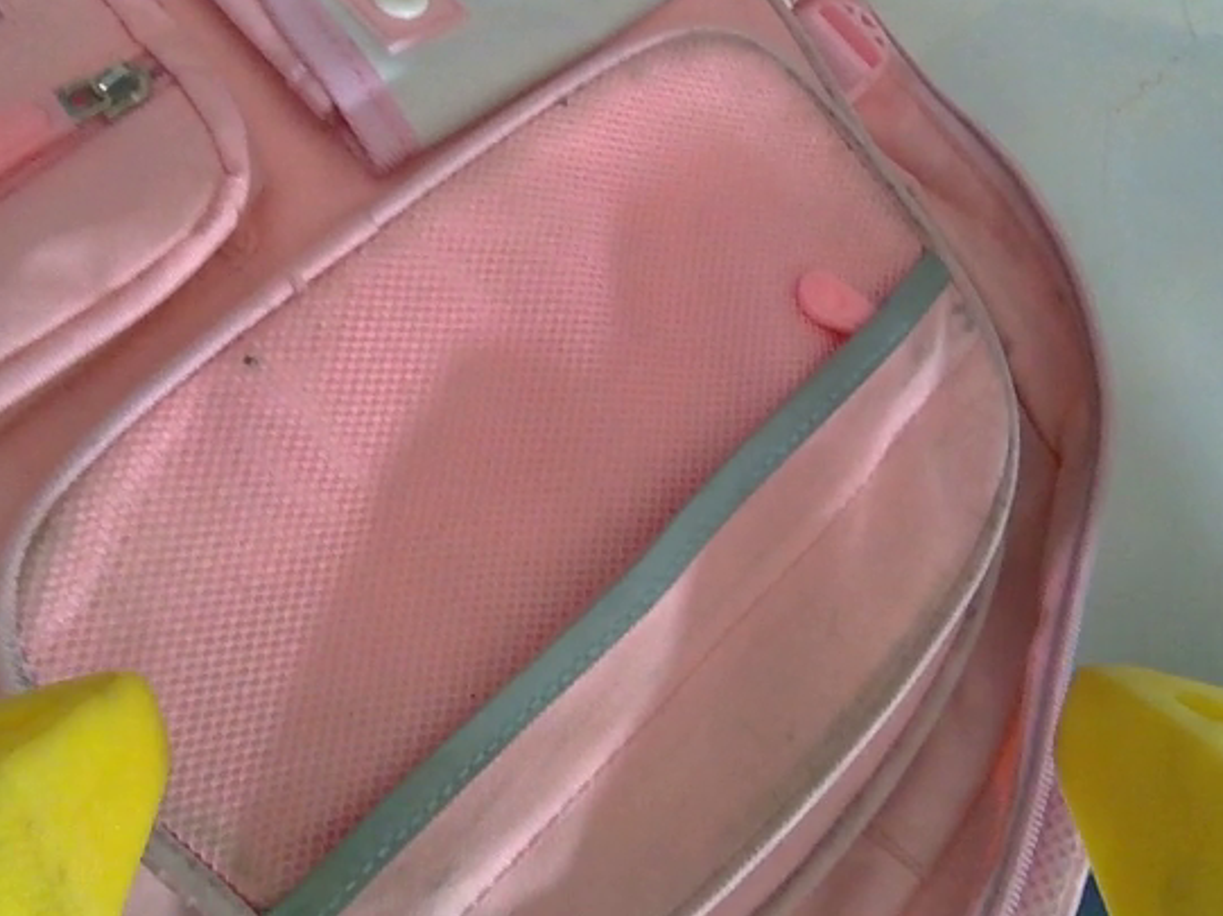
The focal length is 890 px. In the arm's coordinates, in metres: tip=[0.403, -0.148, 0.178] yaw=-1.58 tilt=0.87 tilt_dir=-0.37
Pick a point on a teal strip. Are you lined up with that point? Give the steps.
Teal strip: at (469, 749)
Where the gripper would land, going straight down: (433, 698)
Error right in the image ~ 0.006 m
Error up in the image ~ -0.009 m
Image right, in the arm's axes = (cos(yaw), sin(yaw)) = (cos(-1.58), sin(-1.58)) = (-0.009, -1.000)
Image up, in the arm's axes = (-sin(yaw), cos(yaw)) = (1.000, -0.009)
Move = error right * image right + error up * image up = 0.006 * (-0.009, -1.000) + (-0.009) * (1.000, -0.009) = (-0.009, -0.006) m
New position = tip + move = (0.403, -0.148) + (-0.009, -0.006) = (0.394, -0.154) m
Distance to move = sqrt((-0.009)**2 + (-0.006)**2) = 0.011 m
Lined up (within 0.02 m)? 0.011 < 0.02, so yes
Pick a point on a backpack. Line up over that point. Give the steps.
Backpack: at (464, 331)
Where the gripper would land, going straight down: (433, 698)
Error right in the image ~ 0.001 m
Error up in the image ~ 0.076 m
Image right, in the arm's axes = (cos(yaw), sin(yaw)) = (cos(-1.58), sin(-1.58)) = (-0.009, -1.000)
Image up, in the arm's axes = (-sin(yaw), cos(yaw)) = (1.000, -0.009)
Move = error right * image right + error up * image up = 0.001 * (-0.009, -1.000) + 0.076 * (1.000, -0.009) = (0.076, -0.002) m
New position = tip + move = (0.403, -0.148) + (0.076, -0.002) = (0.479, -0.150) m
Distance to move = sqrt(0.076**2 + (-0.002)**2) = 0.076 m
Lined up before moving (within 0.02 m)? 0.076 >= 0.02, so no
